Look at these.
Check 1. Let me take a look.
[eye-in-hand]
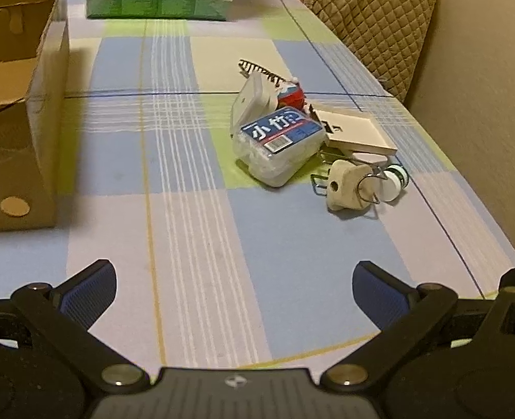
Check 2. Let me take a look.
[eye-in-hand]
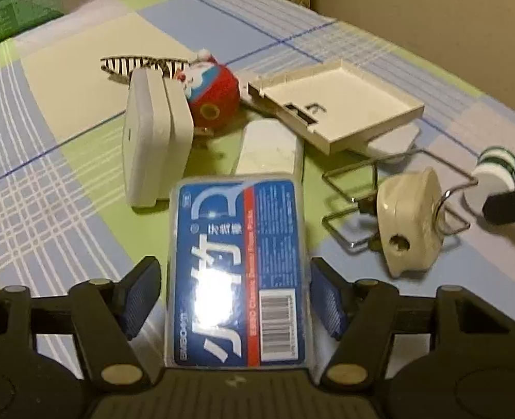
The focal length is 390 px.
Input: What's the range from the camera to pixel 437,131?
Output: 0.262m.
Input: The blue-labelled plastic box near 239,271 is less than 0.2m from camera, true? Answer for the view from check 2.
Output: Yep.
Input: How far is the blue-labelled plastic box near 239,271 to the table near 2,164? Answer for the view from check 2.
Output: 0.213m.
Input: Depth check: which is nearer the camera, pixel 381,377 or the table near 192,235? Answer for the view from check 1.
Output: Pixel 381,377.
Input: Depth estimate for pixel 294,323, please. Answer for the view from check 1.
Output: 0.288m.
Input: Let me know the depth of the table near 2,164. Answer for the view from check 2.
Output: 0.237m.
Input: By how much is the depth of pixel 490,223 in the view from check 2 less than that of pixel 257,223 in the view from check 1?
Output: 0.160m.
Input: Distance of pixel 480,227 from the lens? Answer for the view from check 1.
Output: 0.397m.
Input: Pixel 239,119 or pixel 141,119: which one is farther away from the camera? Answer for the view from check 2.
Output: Pixel 239,119.
